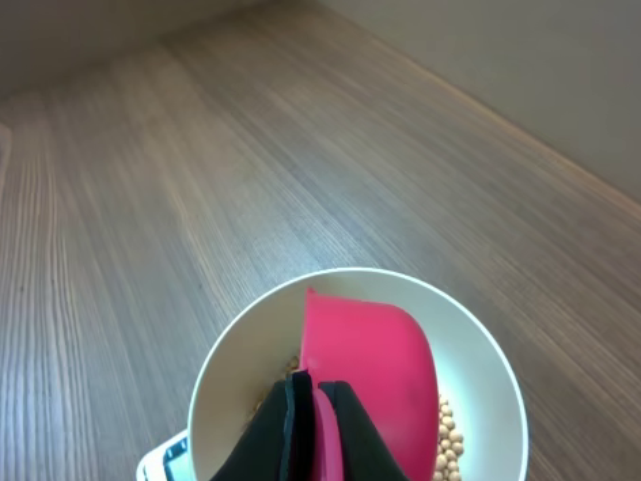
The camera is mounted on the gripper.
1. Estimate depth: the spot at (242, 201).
Looks like 0.477 metres.
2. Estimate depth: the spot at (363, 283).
Looks like 0.275 metres.
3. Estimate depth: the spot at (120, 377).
Looks like 0.363 metres.
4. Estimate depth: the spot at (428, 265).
Looks like 0.393 metres.
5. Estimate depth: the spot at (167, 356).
Looks like 0.369 metres.
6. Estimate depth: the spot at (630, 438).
Looks like 0.286 metres.
